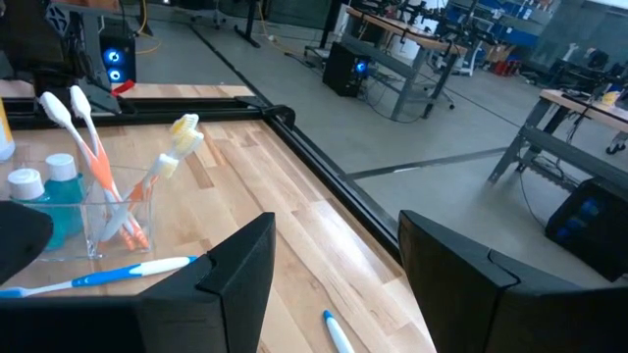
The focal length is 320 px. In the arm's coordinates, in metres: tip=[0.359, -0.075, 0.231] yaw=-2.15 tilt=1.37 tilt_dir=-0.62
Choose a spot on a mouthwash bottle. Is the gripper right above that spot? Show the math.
Mouthwash bottle: at (62, 196)
Spot straight below the gripper: below the picture
Offset right in the picture ≈ -0.233 m
Offset up in the picture ≈ 0.173 m
Picture right, in the arm's axes = (cos(yaw), sin(yaw)) = (cos(-2.15), sin(-2.15)) = (-0.547, -0.837)
Picture up, in the arm's axes = (-sin(yaw), cos(yaw)) = (0.837, -0.547)
Move = offset right * picture right + offset up * picture up = -0.233 * (-0.547, -0.837) + 0.173 * (0.837, -0.547) = (0.272, 0.100) m
New position = tip + move = (0.359, -0.075) + (0.272, 0.100) = (0.631, 0.025) m
Distance to move = sqrt(0.272^2 + 0.100^2) = 0.290 m
Lined up (within 0.02 m)? 0.290 >= 0.02, so no
